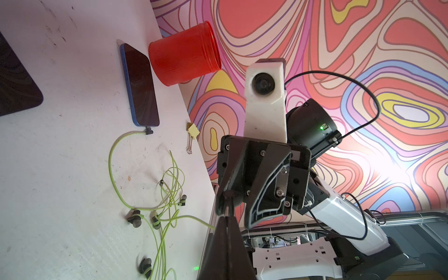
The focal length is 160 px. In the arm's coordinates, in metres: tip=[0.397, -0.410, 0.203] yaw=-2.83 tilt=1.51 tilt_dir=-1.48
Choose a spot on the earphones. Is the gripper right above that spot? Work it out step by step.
Earphones: pixel (135, 218)
Spot straight below the gripper: (8, 254)
Offset right in the picture ~ 0.103 m
Offset up in the picture ~ 0.068 m
Picture right, in the arm's axes = (cos(yaw), sin(yaw)) = (cos(-2.83), sin(-2.83)) = (-0.952, -0.307)
Picture up, in the arm's axes = (-sin(yaw), cos(yaw)) = (0.307, -0.952)
Move = offset right * picture right + offset up * picture up = 0.103 * (-0.952, -0.307) + 0.068 * (0.307, -0.952) = (-0.077, -0.096) m
Target = tip + move = (0.397, -0.410) + (-0.077, -0.096) = (0.320, -0.506) m
Distance to move = sqrt((-0.077)**2 + (-0.096)**2) = 0.123 m
Lined up (within 0.02 m)? 0.123 >= 0.02, so no
